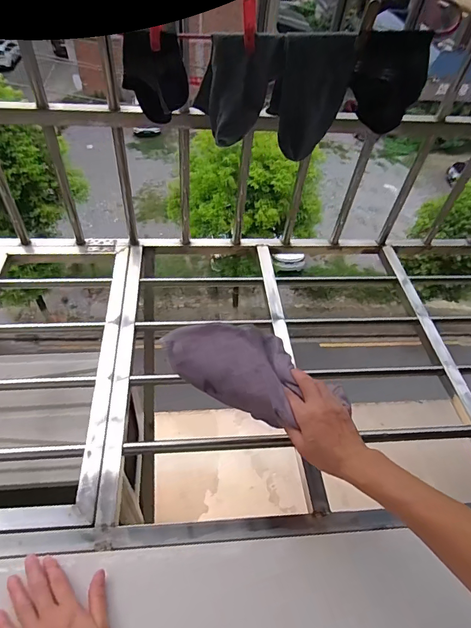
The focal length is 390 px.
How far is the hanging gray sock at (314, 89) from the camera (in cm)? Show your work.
Edges: (324, 33), (294, 160)
True size ≈ 16.8 cm
Size in pixels = √((324 − 294)² + (160 − 33)²) = 130 px
Depth = focal length × true size / size in pixels = 390 × 16.8 / 130 = 50.4 cm
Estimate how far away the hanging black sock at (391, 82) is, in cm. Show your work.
Edges: (408, 30), (375, 134)
True size ≈ 13.4 cm
Size in pixels = √((408 − 375)² + (134 − 30)²) = 109 px
Depth = focal length × true size / size in pixels = 390 × 13.4 / 109 = 47.9 cm
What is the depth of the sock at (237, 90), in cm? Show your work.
Edges: (256, 34), (221, 147)
True size ≈ 15.6 cm
Size in pixels = √((256 − 221)² + (147 − 34)²) = 118 px
Depth = focal length × true size / size in pixels = 390 × 15.6 / 118 = 51.6 cm
